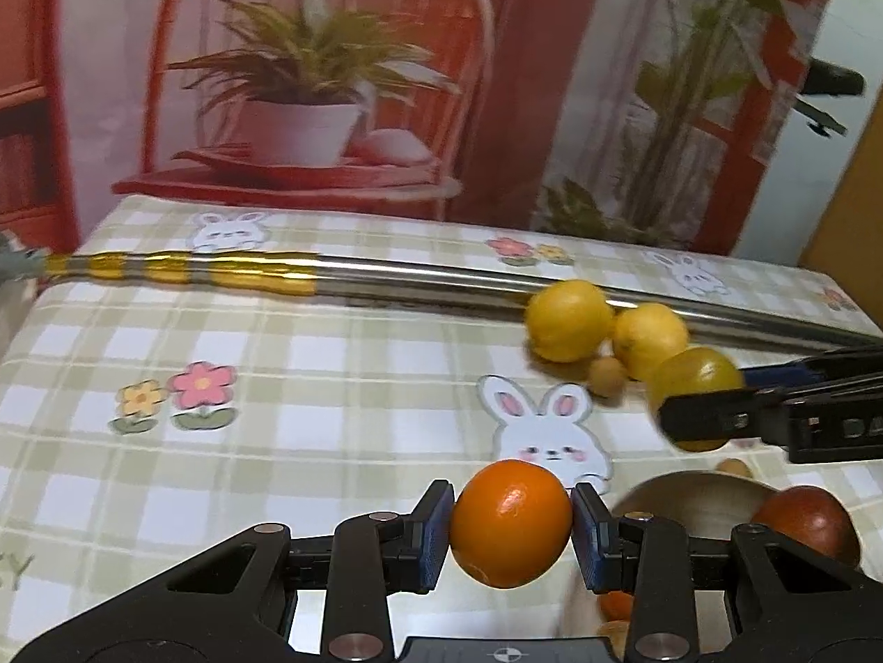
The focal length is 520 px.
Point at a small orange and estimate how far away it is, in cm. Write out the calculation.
Location: (512, 516)
Endpoints: (481, 582), (539, 466)
Span in the image = sqrt((539 - 481)**2 + (582 - 466)**2) = 130 px
Physical span ~ 3.5 cm
Distance from the camera = focal length * physical span / span in the image = 520 * 3.5 / 130 = 14.0 cm
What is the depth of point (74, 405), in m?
0.230
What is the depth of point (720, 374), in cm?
21.1
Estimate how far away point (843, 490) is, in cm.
33.0
